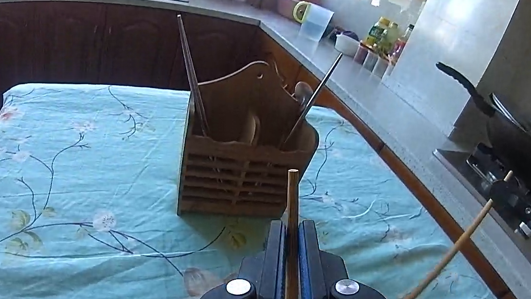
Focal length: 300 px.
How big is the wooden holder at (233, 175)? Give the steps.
Real size ≈ 19.7 cm
Edge pixels: (244, 215), (255, 62)
Size in pixels = √((255 − 244)² + (215 − 62)²) = 153 px
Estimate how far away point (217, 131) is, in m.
0.36
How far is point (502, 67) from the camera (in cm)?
77.1
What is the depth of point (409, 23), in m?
1.28
